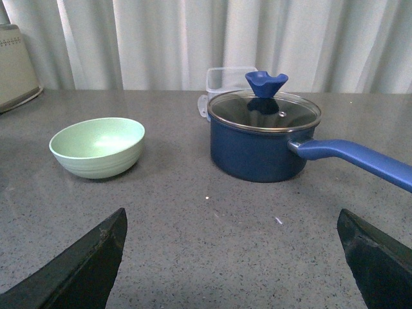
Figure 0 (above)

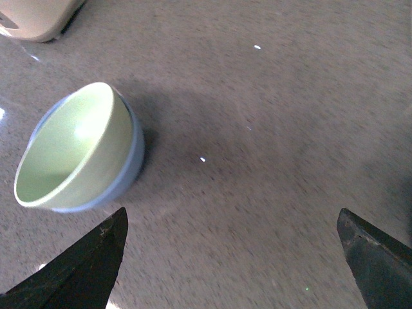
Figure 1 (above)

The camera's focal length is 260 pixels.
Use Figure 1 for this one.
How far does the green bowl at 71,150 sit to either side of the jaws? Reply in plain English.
My estimate is 16.8 cm left.
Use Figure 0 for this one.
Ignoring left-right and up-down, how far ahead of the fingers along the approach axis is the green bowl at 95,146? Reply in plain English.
31.3 cm or so.
